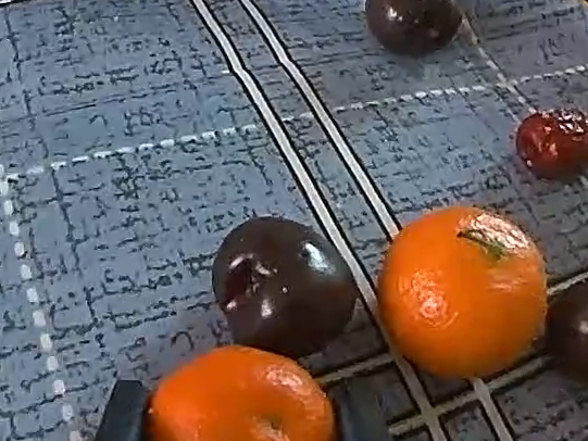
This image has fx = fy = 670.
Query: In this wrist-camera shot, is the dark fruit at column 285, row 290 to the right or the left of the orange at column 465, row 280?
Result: left
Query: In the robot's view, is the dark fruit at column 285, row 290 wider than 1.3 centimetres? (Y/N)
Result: Y
